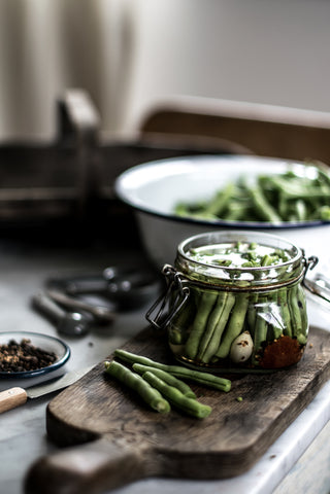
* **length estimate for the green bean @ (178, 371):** 3.4 inches
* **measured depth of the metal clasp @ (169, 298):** 30.0 inches
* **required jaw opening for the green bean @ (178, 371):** 0.3 inches
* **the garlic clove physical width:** 0.6 inches
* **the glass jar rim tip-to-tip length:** 3.8 inches
